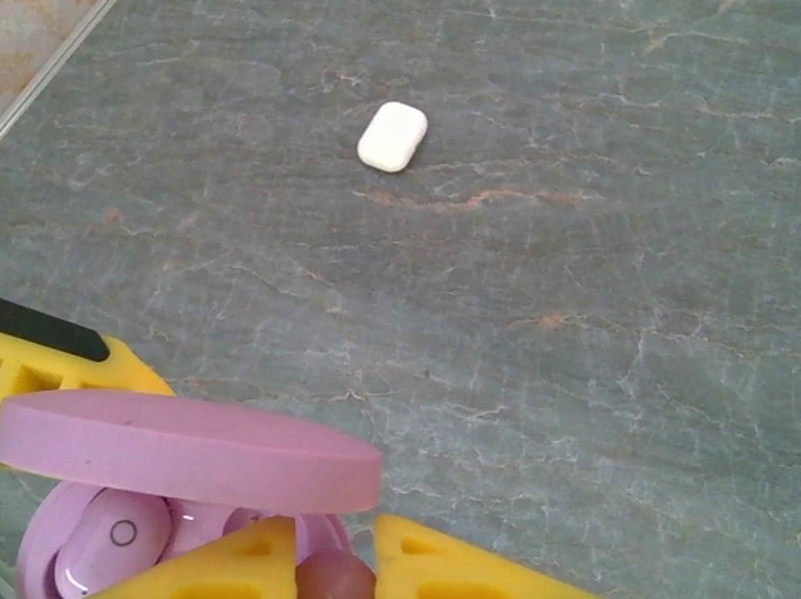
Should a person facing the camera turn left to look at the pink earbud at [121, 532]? No
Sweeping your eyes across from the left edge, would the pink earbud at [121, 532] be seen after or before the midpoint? Before
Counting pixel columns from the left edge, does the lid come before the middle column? Yes
